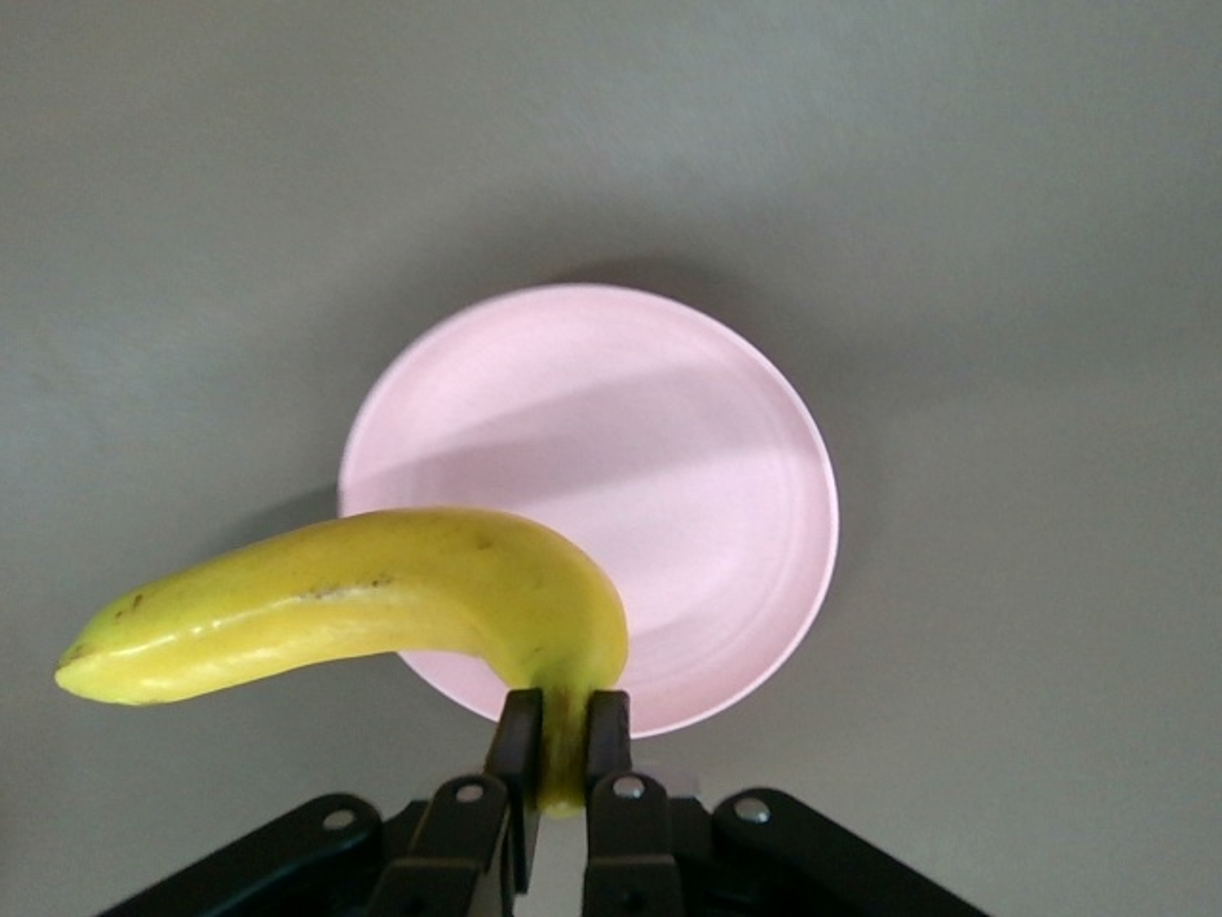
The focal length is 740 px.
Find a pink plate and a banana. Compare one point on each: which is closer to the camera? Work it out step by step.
Pink plate: at (608, 415), depth ≈ 30.0 cm
Banana: at (485, 583), depth ≈ 16.6 cm
Comparison: 16.6 < 30.0
Answer: banana
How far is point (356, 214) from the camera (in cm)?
28.6
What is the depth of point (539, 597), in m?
0.162
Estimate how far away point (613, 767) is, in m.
0.127
